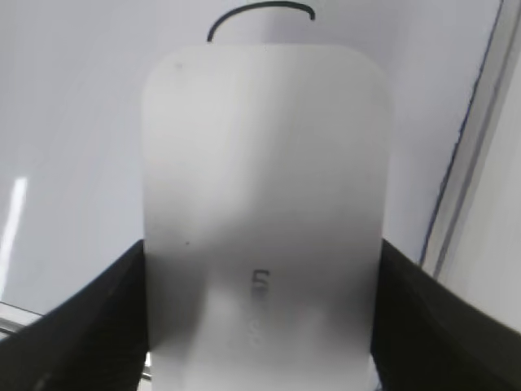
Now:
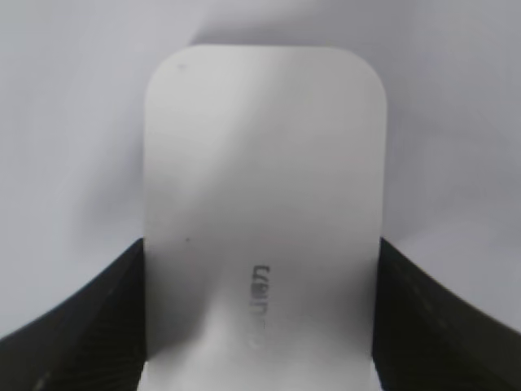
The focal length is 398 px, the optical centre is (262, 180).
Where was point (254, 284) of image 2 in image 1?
moved
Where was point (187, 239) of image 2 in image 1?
moved
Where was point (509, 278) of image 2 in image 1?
out of view
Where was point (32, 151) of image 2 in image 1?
out of view
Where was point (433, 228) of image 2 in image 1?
out of view
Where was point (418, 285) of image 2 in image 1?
on the gripper
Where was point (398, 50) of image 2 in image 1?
out of view
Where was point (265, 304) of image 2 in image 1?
moved
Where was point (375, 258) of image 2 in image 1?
on the gripper
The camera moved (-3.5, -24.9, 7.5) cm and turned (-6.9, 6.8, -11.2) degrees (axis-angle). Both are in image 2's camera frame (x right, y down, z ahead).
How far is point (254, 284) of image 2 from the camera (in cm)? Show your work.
Same point in image 1: it moved, so can't triangulate
Depth by eye: about 10.3 cm
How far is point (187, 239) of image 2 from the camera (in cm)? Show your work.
Same point in image 1: it moved, so can't triangulate
Depth by eye: about 10.2 cm
